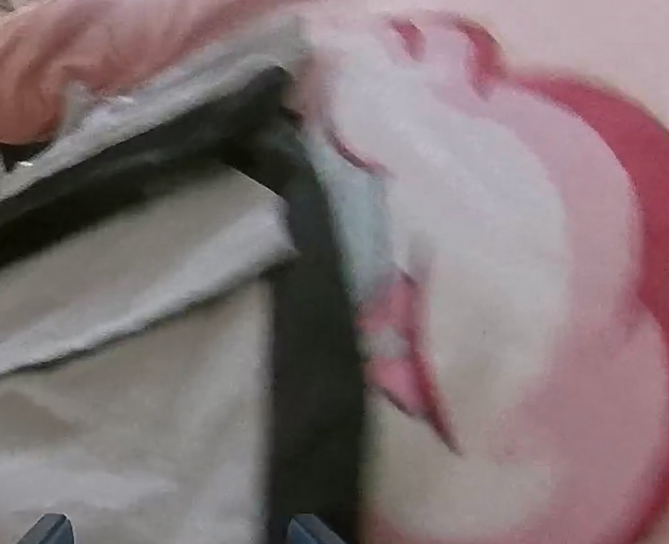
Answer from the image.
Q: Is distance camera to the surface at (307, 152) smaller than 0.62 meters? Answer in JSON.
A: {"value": true}
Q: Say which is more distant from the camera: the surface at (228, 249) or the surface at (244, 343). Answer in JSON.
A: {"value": "surface at (228, 249)"}
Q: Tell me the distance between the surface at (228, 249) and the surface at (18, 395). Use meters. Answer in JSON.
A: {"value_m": 0.114}
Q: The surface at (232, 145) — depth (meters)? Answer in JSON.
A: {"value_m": 0.410}
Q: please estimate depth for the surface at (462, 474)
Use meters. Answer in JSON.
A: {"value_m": 0.181}
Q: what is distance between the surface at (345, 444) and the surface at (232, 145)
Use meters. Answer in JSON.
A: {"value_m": 0.261}
